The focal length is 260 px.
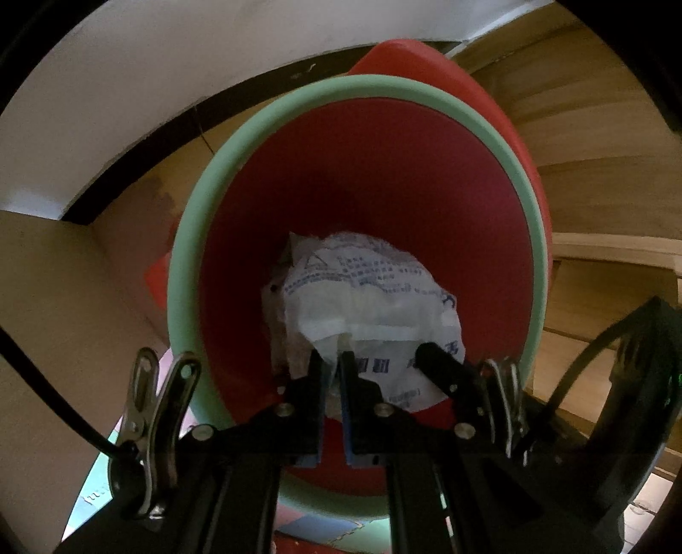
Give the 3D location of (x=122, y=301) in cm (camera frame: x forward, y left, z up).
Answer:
(43.3, 44.9, -2.1)

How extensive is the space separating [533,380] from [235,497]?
50.39 inches

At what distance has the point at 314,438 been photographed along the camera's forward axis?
0.219 ft

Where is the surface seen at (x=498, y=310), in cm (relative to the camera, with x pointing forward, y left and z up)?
(18.4, -13.9, -1.6)

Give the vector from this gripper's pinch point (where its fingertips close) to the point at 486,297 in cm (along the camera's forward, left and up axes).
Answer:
(6.1, -13.0, 3.0)

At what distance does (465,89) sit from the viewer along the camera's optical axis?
118 millimetres

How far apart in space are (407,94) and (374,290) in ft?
0.348

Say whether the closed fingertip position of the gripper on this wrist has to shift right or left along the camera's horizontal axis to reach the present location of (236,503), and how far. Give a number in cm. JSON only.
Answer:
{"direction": "left", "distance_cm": 2.0}

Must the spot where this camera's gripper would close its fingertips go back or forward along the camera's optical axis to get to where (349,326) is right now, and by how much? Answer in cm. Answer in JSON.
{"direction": "back", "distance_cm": 2.1}

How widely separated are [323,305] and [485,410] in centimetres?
8.5

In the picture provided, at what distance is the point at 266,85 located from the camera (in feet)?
1.415

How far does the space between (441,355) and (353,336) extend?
5.1 cm

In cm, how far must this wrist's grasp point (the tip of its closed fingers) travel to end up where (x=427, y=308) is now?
5.8

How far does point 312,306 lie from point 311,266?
0.067 feet

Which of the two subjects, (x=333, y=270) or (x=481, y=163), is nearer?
(x=333, y=270)

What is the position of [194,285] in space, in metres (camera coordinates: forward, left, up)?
(0.093, 0.054, 0.003)

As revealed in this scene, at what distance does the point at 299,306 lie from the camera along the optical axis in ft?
0.354

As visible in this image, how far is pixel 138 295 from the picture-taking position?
46.4 cm

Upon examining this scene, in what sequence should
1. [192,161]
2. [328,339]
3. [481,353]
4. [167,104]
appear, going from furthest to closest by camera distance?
1. [192,161]
2. [167,104]
3. [481,353]
4. [328,339]

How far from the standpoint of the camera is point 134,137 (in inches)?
12.05

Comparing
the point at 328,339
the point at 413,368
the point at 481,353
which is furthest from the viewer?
the point at 481,353

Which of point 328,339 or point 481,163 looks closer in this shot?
point 328,339

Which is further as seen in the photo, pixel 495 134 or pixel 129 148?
pixel 129 148

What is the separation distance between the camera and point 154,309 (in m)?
0.480

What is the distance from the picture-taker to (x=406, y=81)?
0.098m

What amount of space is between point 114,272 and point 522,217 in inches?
27.10

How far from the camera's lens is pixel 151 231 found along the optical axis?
461mm
